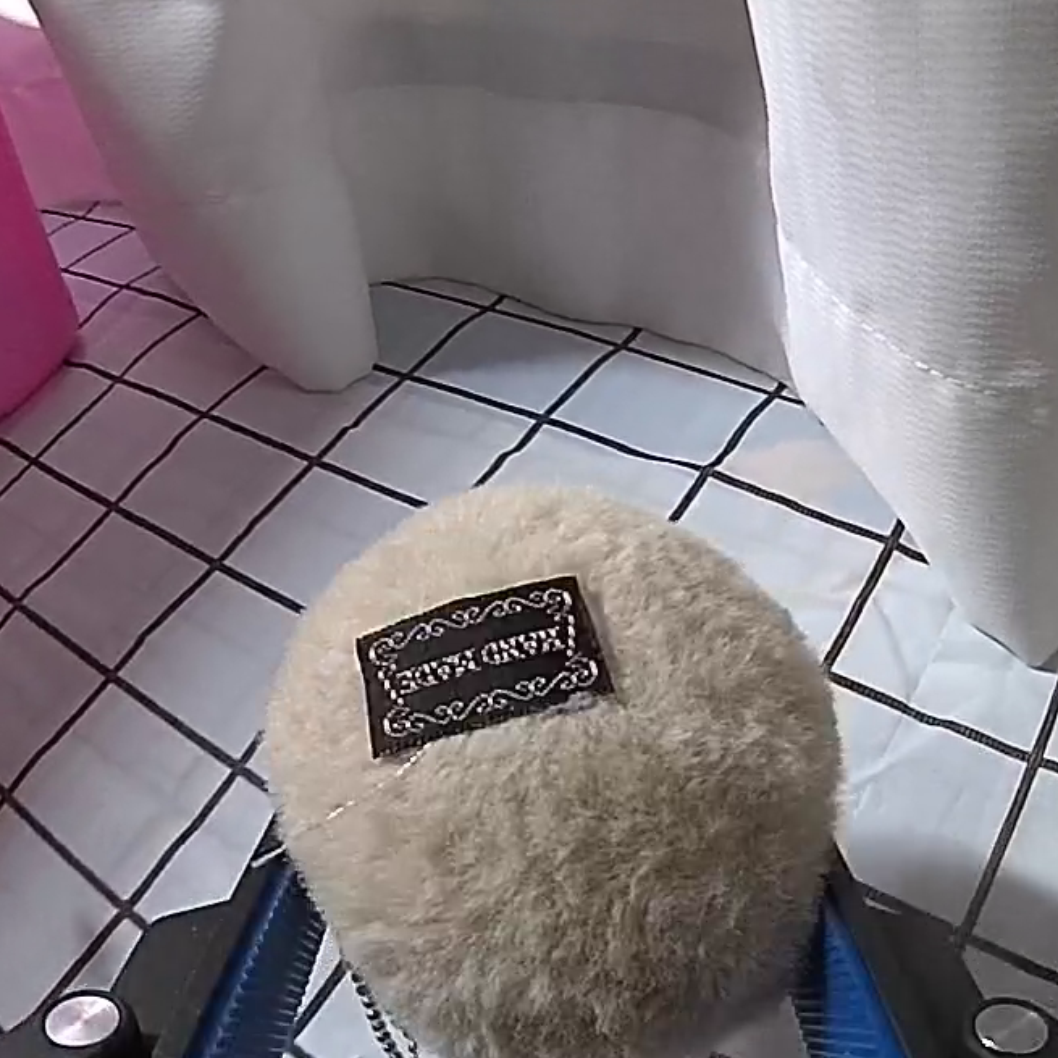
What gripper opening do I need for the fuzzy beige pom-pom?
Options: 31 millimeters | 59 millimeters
59 millimeters

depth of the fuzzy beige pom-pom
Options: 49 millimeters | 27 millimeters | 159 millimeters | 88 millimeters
88 millimeters

